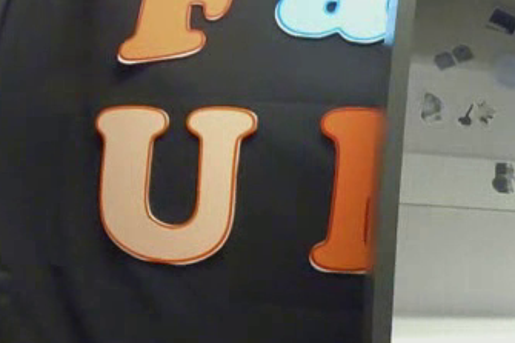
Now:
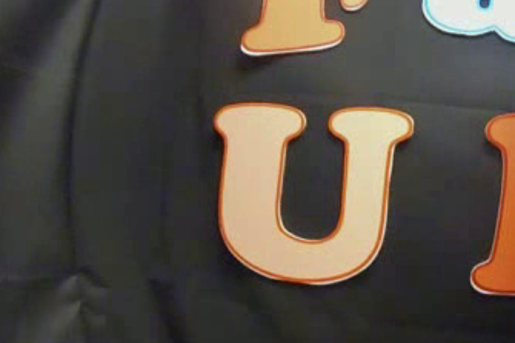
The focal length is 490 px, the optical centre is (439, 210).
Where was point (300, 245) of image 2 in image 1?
[165, 230]
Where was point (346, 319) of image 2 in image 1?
[205, 295]
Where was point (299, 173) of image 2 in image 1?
[162, 166]
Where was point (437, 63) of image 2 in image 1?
[284, 65]
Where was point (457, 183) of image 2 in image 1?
[295, 172]
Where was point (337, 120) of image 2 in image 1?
[194, 119]
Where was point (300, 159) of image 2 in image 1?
[163, 154]
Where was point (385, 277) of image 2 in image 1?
[235, 257]
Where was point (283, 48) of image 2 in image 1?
[152, 56]
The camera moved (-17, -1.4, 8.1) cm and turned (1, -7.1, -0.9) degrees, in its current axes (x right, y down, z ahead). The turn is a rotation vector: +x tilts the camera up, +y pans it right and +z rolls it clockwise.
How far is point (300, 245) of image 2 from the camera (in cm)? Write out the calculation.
Same point in image 1: (165, 230)
Lens distortion: too large to triangulate
Depth ~ 74.2 cm
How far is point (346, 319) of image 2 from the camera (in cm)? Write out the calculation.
Same point in image 1: (205, 295)
Lens distortion: too large to triangulate
Depth ~ 73.6 cm
